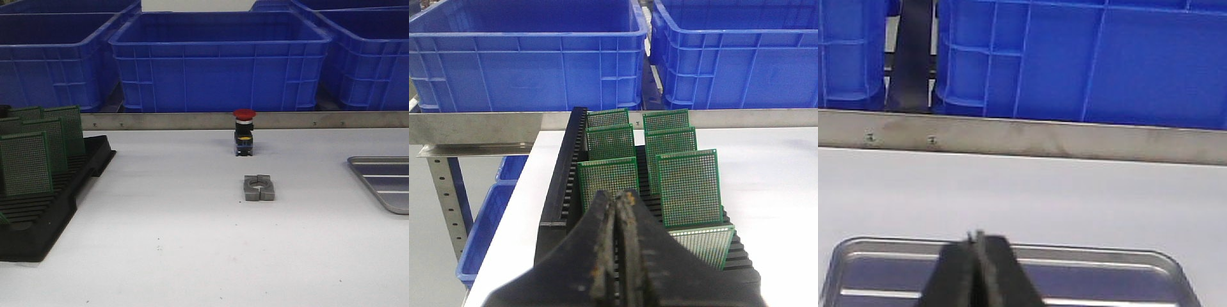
camera depth of pixel (865, 30) (m) ... 0.539
pixel (956, 289) depth estimate (m) ... 0.094
camera-to-pixel (878, 140) distance (m) ... 0.586
camera range to pixel (1055, 31) (m) ... 0.554
pixel (1216, 151) observed depth (m) ... 0.628
pixel (1118, 25) camera distance (m) ... 0.556
sensor-to-pixel (837, 199) distance (m) ... 0.502
